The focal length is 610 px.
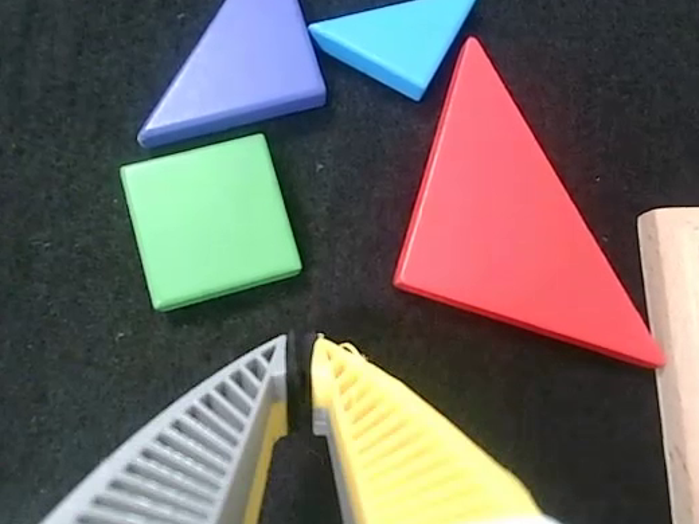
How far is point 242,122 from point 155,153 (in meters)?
0.027

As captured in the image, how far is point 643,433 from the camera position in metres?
0.159

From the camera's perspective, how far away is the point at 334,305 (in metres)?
0.163

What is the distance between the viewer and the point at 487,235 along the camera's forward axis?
0.532ft

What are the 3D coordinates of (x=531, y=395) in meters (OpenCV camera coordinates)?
(0.048, 0.035, 0.160)

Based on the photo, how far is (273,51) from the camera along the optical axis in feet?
0.543

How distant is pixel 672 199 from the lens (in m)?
0.173

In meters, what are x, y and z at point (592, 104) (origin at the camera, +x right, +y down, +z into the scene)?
(0.070, -0.046, 0.179)

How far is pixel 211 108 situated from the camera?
16.1 centimetres

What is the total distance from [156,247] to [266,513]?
0.073 meters

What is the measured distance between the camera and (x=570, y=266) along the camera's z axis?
0.161 m

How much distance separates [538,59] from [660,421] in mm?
107

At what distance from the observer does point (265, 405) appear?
11.3 centimetres

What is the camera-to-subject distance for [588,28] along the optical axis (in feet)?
0.604

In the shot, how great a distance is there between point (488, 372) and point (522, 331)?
0.015 m

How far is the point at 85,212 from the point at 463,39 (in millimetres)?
120

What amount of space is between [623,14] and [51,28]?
0.560 ft

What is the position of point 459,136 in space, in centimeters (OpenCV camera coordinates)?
(3.0, -3.5, 16.9)
